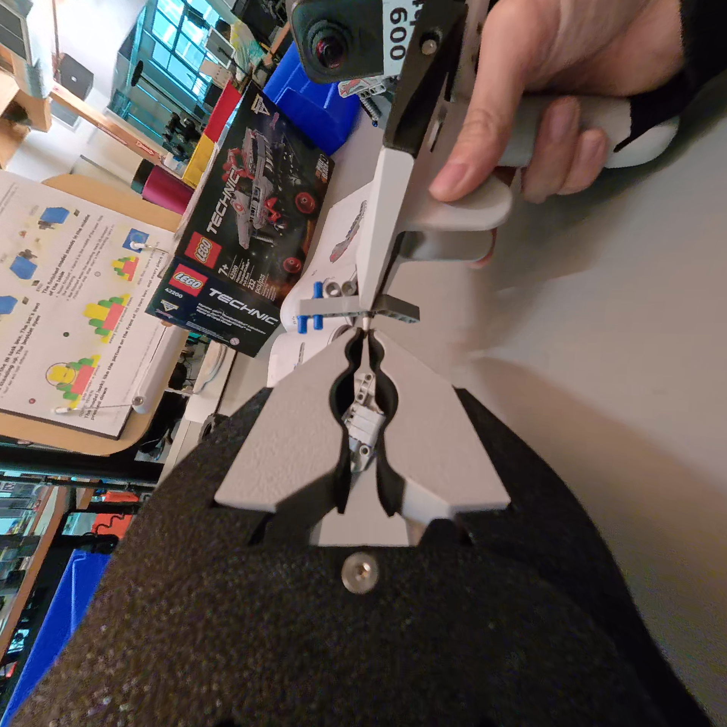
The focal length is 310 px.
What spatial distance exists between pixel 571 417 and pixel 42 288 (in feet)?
1.86

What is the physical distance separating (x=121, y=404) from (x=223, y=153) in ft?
1.08

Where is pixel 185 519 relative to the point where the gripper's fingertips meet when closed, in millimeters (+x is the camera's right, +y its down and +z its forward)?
(-36, 46, -92)

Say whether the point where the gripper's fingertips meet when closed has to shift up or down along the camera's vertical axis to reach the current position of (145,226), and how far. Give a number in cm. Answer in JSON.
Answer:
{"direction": "up", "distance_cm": 17.7}

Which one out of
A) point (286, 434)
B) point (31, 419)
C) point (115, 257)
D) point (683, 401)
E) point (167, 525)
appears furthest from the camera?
point (115, 257)

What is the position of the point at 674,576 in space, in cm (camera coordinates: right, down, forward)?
(10.5, 7.2, 10.3)

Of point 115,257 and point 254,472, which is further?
point 115,257

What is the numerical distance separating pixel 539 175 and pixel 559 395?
10.7 centimetres

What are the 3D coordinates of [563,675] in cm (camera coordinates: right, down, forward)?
(2.6, 4.1, 4.0)

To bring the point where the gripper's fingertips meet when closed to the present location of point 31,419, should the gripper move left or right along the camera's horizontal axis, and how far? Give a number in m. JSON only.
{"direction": "left", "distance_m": 0.393}

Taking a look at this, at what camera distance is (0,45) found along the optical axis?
12.717 feet

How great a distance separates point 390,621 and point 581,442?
0.420 feet

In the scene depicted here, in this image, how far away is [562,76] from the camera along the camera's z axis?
0.13 m

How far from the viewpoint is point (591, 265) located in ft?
0.51

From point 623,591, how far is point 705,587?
87mm

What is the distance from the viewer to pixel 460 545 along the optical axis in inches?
2.31

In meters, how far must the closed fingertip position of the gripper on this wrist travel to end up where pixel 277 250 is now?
0.30

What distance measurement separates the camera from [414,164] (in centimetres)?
12.3

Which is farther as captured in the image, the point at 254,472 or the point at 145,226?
the point at 145,226

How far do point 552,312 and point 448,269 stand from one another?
8.6cm

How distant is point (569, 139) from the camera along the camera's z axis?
134 millimetres

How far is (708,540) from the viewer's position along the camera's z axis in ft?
0.33

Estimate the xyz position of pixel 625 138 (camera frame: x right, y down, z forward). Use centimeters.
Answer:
(11.8, -10.2, 13.8)

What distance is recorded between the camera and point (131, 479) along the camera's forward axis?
717mm

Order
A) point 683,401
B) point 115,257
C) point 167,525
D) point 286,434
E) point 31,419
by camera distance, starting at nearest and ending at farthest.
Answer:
point 167,525
point 286,434
point 683,401
point 31,419
point 115,257

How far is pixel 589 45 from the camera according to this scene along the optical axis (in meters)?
0.12

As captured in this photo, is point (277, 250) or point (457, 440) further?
point (277, 250)
